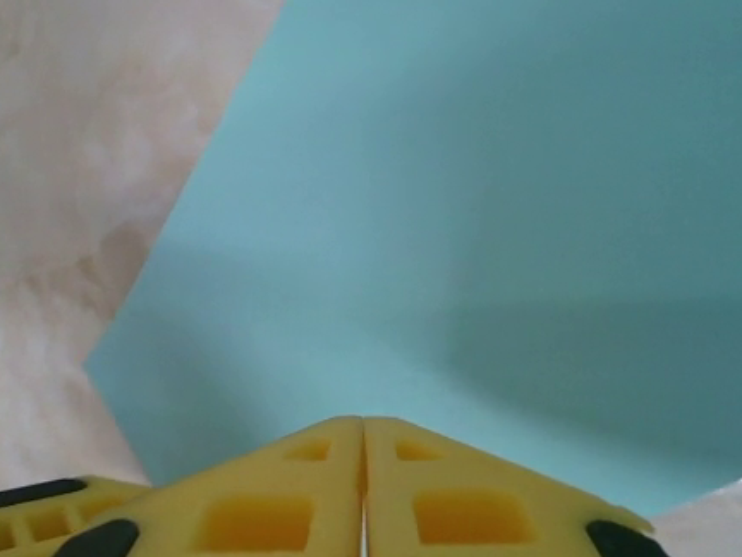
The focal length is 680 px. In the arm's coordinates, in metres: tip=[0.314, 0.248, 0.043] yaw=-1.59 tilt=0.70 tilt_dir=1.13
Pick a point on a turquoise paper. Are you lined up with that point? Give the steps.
Turquoise paper: pixel (552, 184)
Where the gripper would land if it went straight down: (486, 361)
Offset right in the image ≈ 0.011 m
Offset up in the image ≈ 0.033 m
Image right, in the arm's axes = (cos(yaw), sin(yaw)) = (cos(-1.59), sin(-1.59)) = (-0.019, -1.000)
Image up, in the arm's axes = (-sin(yaw), cos(yaw)) = (1.000, -0.019)
Move = offset right × image right + offset up × image up = 0.011 × (-0.019, -1.000) + 0.033 × (1.000, -0.019) = (0.033, -0.012) m
New position = tip + move = (0.314, 0.248) + (0.033, -0.012) = (0.347, 0.236) m
Length of the move = √(0.033² + (-0.012)²) = 0.035 m
Lined up (within 0.02 m)? 0.035 ≥ 0.02, so no
